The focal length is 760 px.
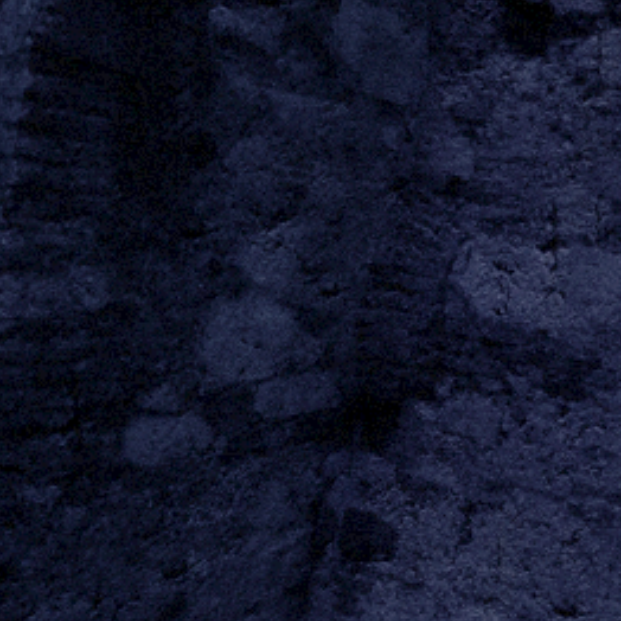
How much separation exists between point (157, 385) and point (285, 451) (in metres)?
0.60

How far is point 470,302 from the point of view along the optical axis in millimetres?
2688

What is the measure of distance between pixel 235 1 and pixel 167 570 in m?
1.70

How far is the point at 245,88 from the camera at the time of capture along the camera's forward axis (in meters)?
2.13

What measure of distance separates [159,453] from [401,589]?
3.75 ft

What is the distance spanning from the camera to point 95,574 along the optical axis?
222 centimetres

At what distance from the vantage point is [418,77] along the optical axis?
2536 millimetres

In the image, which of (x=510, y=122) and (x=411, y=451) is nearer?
(x=510, y=122)

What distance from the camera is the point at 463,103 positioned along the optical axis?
259 centimetres

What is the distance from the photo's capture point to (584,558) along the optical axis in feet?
9.04

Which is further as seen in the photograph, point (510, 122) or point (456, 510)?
point (456, 510)

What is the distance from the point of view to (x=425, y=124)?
262 cm

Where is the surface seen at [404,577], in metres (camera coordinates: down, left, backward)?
(0.93, -0.33, -2.88)

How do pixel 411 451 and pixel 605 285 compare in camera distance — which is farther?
pixel 411 451

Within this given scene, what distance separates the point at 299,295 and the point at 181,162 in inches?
25.1

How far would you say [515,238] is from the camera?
2.63 meters

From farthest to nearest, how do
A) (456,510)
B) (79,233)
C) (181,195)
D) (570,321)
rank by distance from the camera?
(456,510), (570,321), (181,195), (79,233)

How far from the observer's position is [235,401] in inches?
95.1

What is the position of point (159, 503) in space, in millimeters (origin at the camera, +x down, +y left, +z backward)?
(553, 448, -2314)

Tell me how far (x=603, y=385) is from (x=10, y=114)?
2.06 meters

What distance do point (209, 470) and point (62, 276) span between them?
0.82 metres

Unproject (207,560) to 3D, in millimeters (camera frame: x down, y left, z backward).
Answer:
(768, 330, -2499)

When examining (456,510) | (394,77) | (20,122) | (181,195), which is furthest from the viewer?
(456,510)
